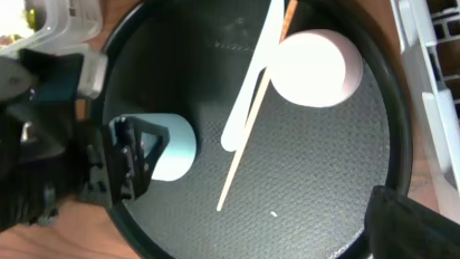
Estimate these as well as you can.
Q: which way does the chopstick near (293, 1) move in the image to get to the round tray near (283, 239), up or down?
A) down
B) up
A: A) down
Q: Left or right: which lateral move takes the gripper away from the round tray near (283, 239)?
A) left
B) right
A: A) left
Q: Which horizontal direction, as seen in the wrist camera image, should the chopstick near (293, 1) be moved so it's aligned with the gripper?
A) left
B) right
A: A) left
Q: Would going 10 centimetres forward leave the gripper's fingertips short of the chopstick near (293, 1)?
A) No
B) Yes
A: B) Yes
